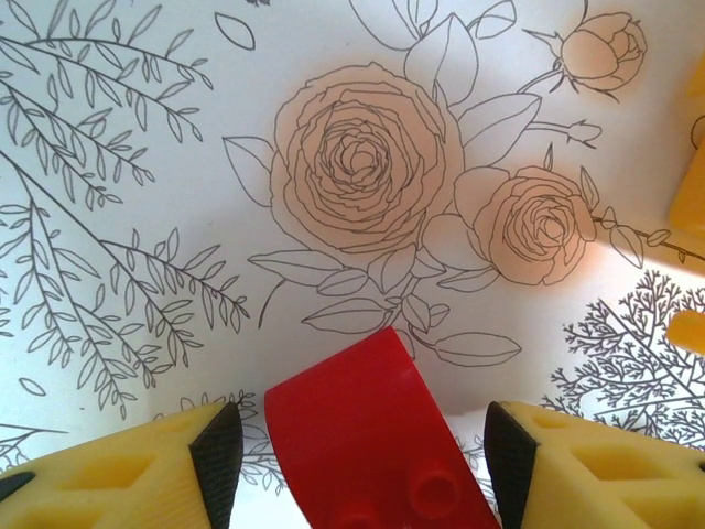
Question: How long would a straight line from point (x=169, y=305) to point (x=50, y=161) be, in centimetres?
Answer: About 3.6 centimetres

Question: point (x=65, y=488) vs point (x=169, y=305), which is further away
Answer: Point (x=169, y=305)

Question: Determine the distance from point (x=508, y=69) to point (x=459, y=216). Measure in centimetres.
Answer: About 3.2 centimetres

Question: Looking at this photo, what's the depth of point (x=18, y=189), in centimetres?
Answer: About 8.4 centimetres

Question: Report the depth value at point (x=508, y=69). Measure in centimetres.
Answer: About 9.0 centimetres

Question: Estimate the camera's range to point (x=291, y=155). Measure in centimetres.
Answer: About 8.8 centimetres

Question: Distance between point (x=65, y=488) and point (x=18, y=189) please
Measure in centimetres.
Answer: About 5.8 centimetres

